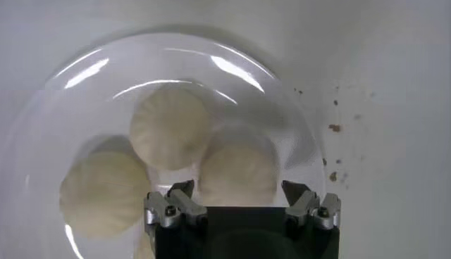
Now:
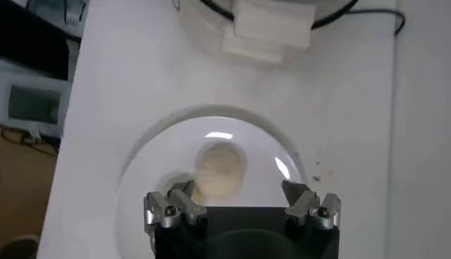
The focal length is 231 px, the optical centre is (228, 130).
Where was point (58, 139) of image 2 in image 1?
hidden
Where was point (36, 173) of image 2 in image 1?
hidden
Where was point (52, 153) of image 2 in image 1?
hidden
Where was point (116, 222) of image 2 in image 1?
out of view
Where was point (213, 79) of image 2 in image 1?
out of view
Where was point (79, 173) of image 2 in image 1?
out of view
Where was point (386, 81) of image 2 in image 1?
out of view
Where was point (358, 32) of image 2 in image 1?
out of view
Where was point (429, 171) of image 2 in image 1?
out of view
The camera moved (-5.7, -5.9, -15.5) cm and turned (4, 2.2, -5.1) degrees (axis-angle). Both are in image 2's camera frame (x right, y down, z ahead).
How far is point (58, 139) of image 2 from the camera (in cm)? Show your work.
In image 1: hidden, so can't triangulate
Estimated depth ~ 87.0 cm
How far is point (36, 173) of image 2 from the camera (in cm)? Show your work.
In image 1: hidden, so can't triangulate
Estimated depth ~ 99.9 cm
